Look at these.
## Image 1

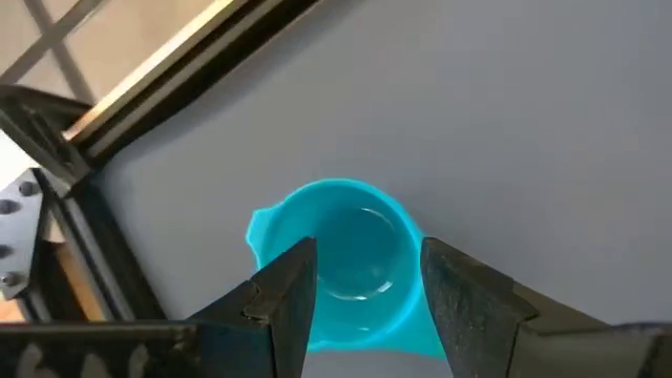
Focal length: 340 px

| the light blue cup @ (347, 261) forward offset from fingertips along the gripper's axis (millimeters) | 58 |
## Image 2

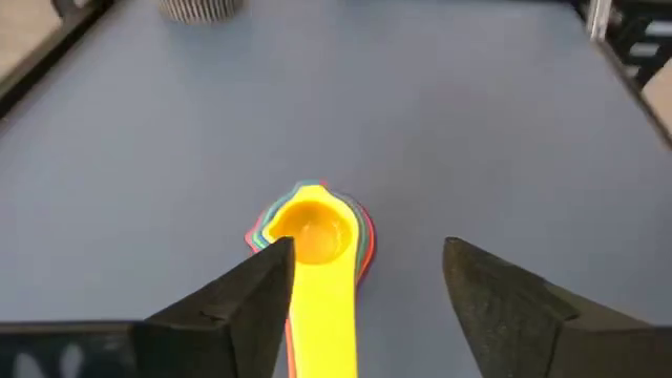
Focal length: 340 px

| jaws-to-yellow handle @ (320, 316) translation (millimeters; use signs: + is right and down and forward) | (-21, 79, 64) |
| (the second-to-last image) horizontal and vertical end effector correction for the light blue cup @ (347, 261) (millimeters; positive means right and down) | (-6, 40) |
